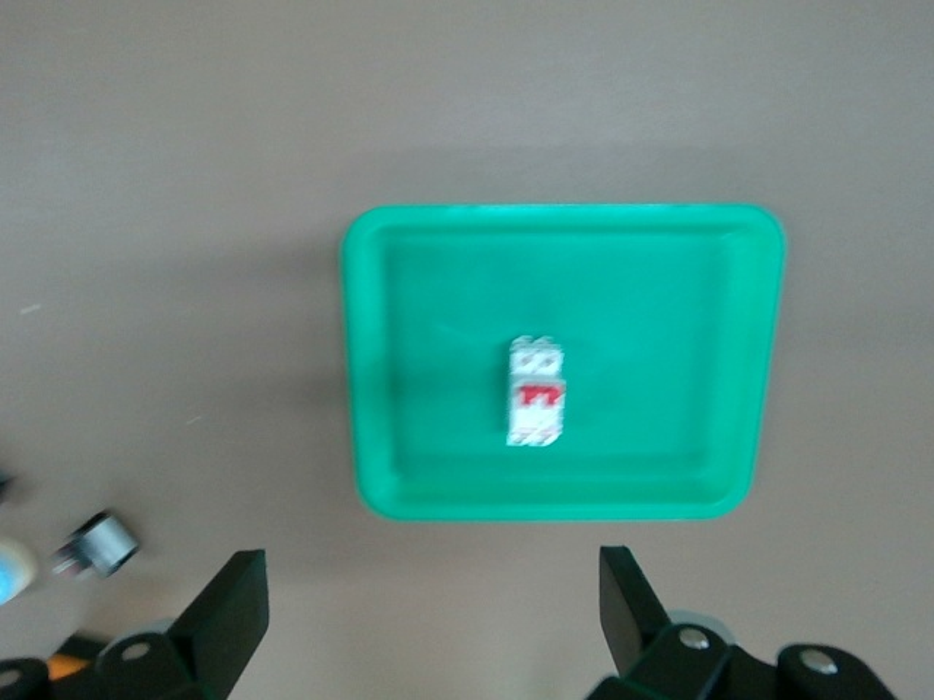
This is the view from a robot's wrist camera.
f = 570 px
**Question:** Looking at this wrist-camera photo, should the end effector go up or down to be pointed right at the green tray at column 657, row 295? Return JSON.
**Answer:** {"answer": "up"}

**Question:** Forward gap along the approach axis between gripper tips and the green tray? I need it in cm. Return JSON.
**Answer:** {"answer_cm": 30.3}

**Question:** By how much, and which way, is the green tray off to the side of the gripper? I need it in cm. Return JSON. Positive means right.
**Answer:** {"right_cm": 16.6}

